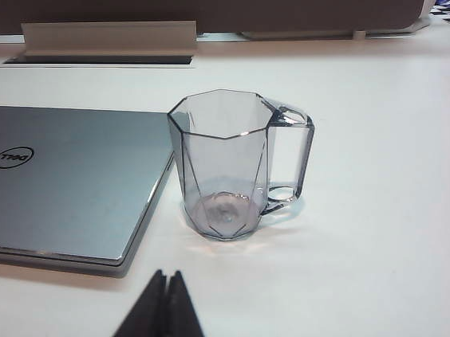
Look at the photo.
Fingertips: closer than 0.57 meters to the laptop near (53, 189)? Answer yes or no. Yes
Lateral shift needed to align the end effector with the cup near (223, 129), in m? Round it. 0.02 to the right
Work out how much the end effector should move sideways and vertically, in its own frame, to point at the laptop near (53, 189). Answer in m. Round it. 0.13 to the left, 0.13 down
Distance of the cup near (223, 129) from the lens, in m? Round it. 0.31
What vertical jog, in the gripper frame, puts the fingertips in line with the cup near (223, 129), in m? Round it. 0.07 down
